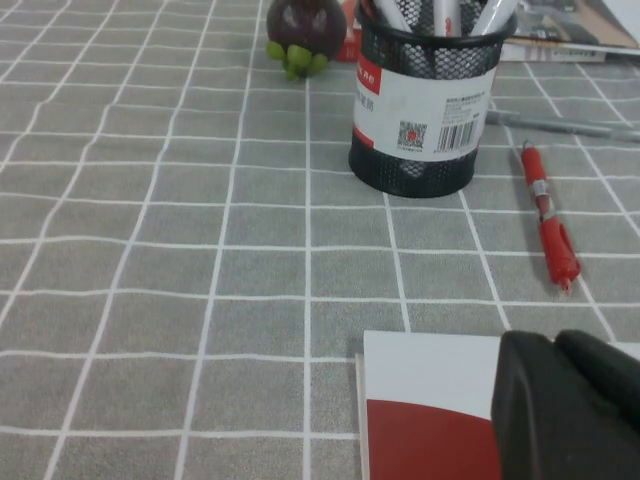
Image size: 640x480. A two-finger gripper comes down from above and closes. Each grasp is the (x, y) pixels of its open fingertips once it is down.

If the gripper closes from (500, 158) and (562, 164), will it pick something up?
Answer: No

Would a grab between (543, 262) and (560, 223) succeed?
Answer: No

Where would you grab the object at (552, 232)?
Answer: [[517, 237], [582, 240]]

